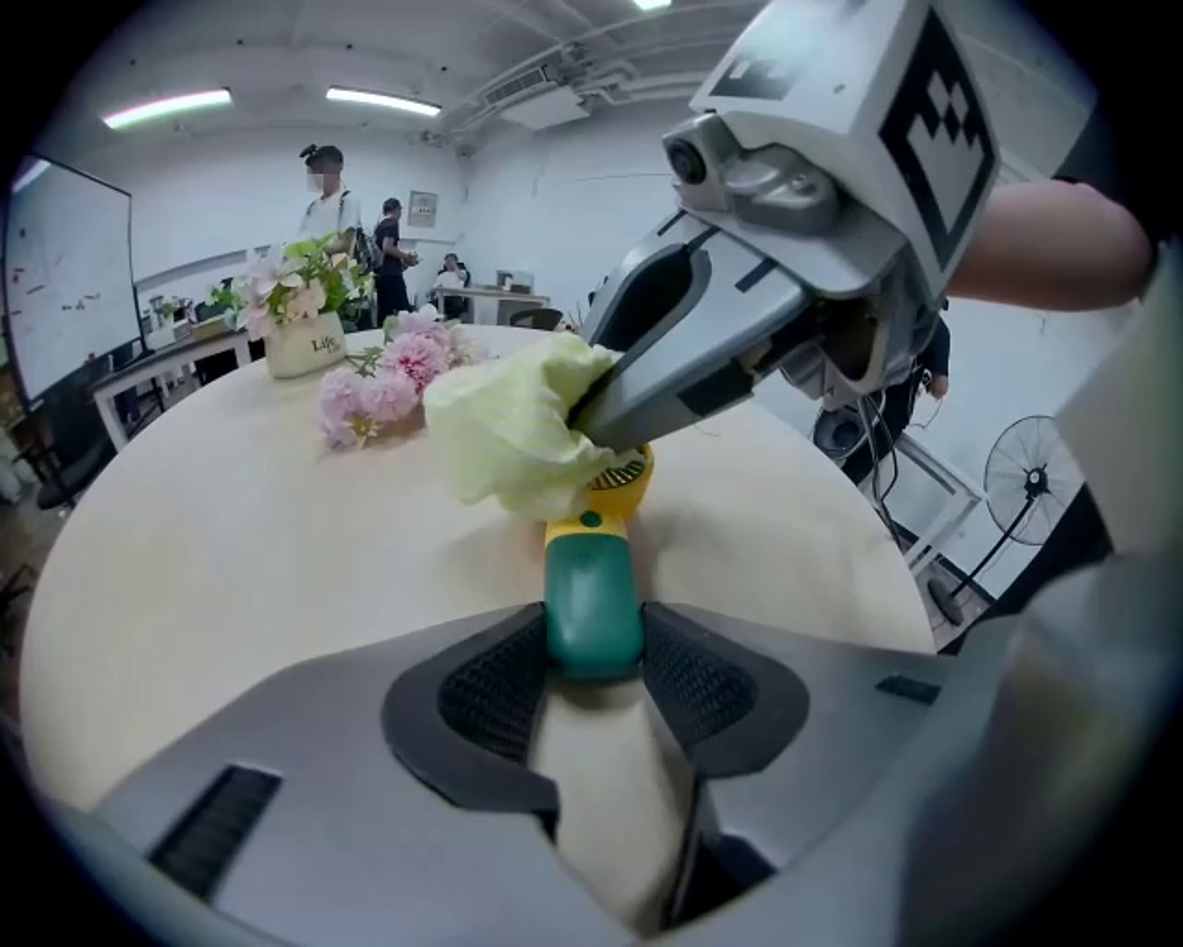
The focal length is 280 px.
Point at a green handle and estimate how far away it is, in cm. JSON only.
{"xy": [594, 607], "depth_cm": 9.6}
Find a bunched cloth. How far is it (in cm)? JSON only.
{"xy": [512, 430], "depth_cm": 9.0}
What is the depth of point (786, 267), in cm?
5.7
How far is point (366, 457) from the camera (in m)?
0.174
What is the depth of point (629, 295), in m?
0.111
